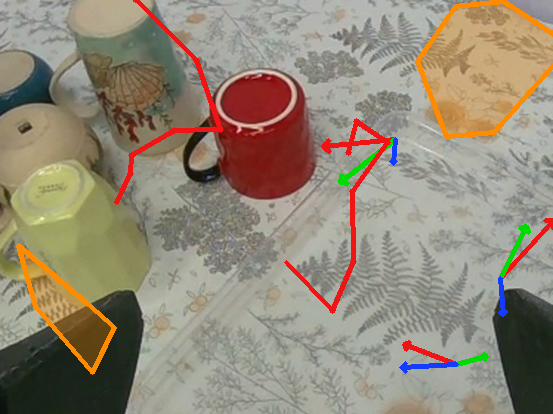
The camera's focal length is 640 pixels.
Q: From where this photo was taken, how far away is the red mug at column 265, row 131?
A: 52.2 cm
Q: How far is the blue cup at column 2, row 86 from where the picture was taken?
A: 60.7 cm
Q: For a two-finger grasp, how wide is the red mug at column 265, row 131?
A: 9.4 cm
